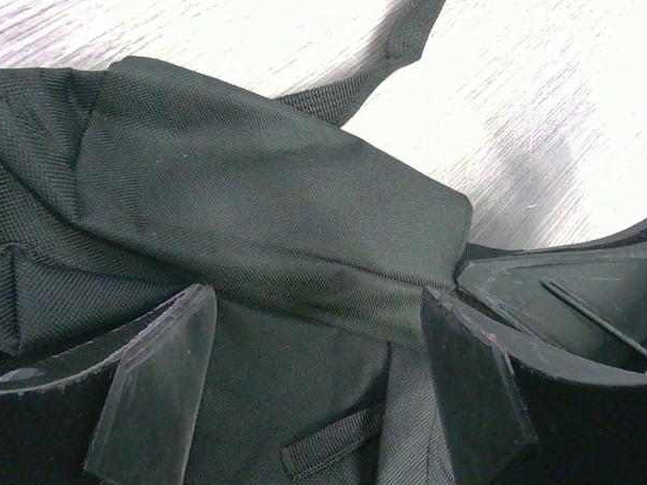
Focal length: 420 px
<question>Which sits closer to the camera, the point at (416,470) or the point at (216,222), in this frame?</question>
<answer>the point at (216,222)</answer>
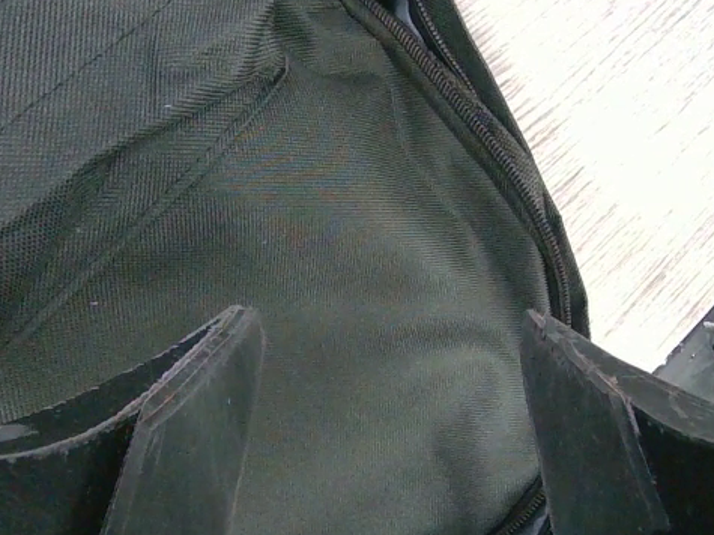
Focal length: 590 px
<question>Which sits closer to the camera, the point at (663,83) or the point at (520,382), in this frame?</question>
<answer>the point at (520,382)</answer>
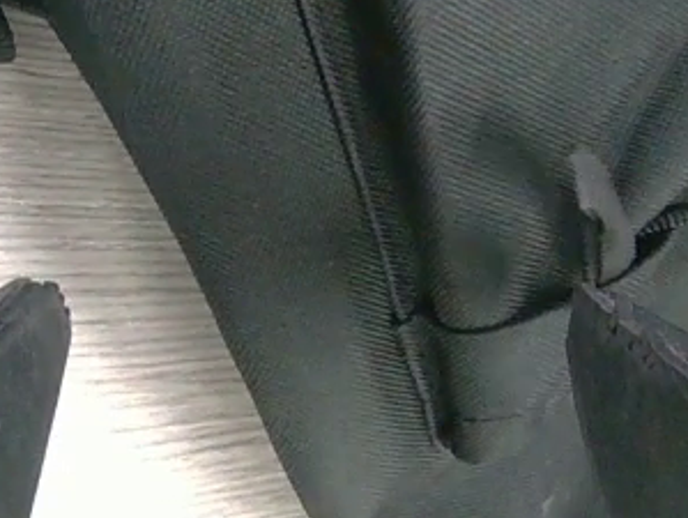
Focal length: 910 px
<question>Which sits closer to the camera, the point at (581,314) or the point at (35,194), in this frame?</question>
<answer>the point at (581,314)</answer>
